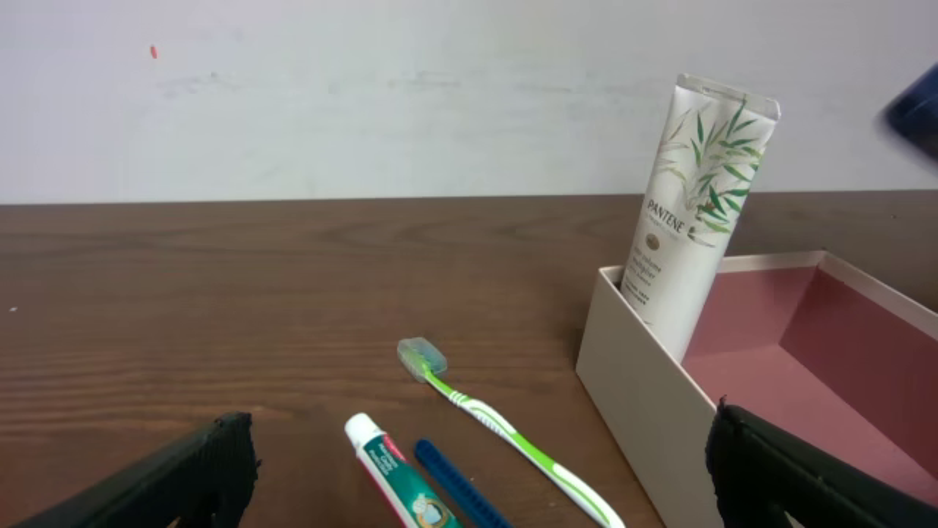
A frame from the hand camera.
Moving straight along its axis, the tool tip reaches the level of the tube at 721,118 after 0.166 meters.
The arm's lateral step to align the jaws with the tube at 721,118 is 0.120 meters to the right.
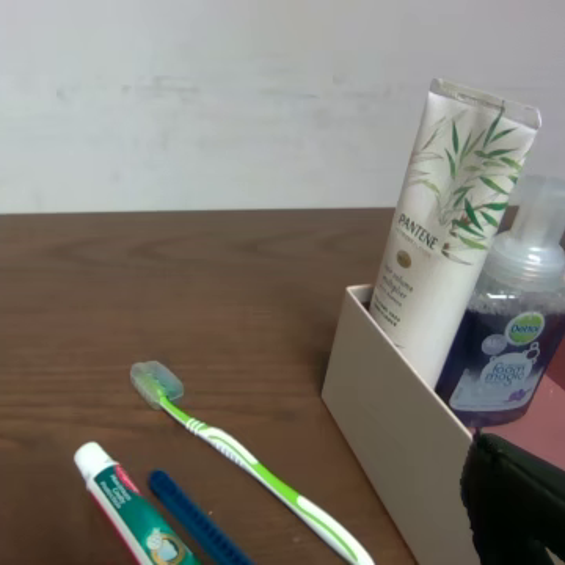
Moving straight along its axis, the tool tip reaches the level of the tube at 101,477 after 0.124 meters.
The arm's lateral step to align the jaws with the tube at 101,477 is 0.057 meters to the left.
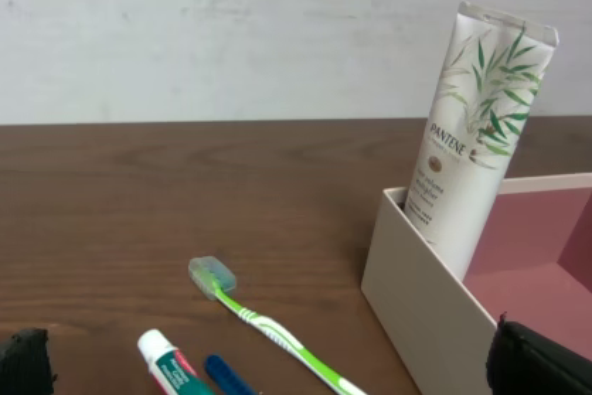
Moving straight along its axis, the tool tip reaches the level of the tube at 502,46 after 0.165 meters.
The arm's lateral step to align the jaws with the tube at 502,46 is 0.120 meters to the right.
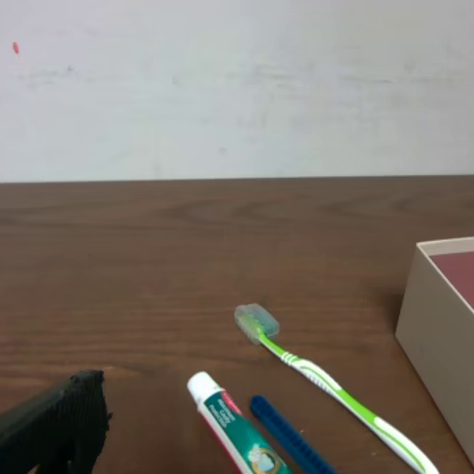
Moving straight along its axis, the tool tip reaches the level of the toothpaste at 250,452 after 0.092 meters.
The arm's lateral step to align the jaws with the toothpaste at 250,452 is 0.029 meters to the left.
